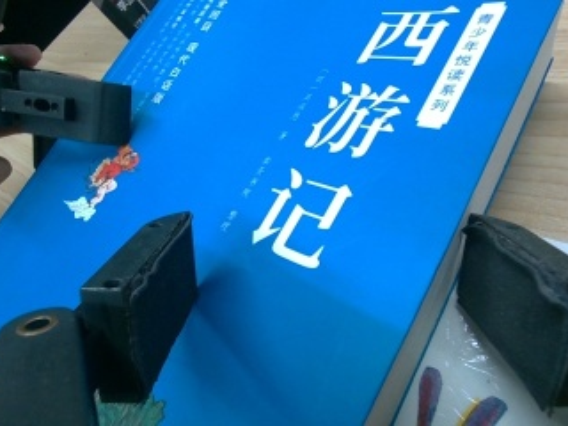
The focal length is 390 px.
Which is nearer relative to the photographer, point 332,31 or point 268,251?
point 268,251

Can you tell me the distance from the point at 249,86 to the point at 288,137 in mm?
34

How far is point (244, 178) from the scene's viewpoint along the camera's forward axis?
10.2 centimetres

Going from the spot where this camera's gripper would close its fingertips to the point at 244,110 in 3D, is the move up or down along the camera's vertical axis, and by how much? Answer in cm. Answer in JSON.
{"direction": "up", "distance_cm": 3.8}

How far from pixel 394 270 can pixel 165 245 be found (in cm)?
4.4

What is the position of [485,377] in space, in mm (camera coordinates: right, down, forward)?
(49, 40, 92)

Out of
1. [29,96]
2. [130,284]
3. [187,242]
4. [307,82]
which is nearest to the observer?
[130,284]

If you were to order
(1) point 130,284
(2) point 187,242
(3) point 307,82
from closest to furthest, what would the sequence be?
(1) point 130,284 < (2) point 187,242 < (3) point 307,82

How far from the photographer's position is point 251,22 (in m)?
0.15

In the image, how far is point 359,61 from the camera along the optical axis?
0.343 ft

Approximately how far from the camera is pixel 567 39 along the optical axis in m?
0.14

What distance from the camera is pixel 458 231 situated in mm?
74

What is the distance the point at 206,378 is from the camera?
8.0 centimetres

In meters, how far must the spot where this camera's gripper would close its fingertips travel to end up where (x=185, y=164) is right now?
0.05

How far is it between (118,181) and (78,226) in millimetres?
20

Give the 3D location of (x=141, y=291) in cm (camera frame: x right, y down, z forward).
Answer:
(-2.3, 1.3, 6.3)

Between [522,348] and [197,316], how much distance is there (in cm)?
6.6

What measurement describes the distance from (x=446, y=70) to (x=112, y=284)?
84 mm

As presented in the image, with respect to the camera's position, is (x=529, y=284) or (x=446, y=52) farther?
(x=446, y=52)

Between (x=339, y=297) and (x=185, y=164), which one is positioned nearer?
(x=339, y=297)

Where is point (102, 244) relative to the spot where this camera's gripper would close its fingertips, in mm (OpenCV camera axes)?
(-67, 3, 7)

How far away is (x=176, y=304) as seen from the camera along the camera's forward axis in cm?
7.9

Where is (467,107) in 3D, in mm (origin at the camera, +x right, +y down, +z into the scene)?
(40, -23, 82)

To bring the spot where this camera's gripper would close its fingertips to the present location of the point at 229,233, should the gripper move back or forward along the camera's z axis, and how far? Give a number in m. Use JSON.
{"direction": "back", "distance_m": 0.017}

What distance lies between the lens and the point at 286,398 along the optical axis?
7.0cm

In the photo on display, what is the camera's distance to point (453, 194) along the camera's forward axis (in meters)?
0.07

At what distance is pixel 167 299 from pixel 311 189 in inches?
1.55
